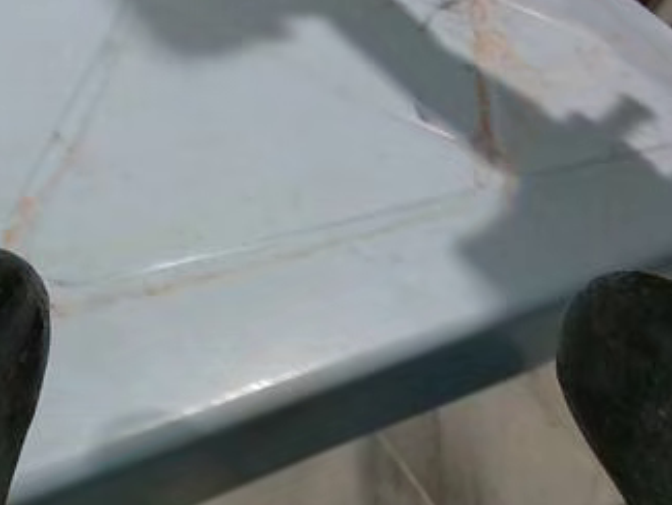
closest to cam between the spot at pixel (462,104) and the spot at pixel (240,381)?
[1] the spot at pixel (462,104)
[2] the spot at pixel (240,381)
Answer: [2] the spot at pixel (240,381)
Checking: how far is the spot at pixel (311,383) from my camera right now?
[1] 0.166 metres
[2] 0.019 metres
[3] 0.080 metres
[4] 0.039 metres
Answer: [1] 0.166 metres
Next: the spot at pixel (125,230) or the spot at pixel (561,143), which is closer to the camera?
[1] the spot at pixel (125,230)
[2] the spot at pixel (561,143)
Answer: [1] the spot at pixel (125,230)
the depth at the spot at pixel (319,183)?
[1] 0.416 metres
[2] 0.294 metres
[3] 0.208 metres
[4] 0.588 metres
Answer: [3] 0.208 metres
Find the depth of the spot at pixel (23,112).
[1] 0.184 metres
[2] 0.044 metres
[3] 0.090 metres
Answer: [1] 0.184 metres
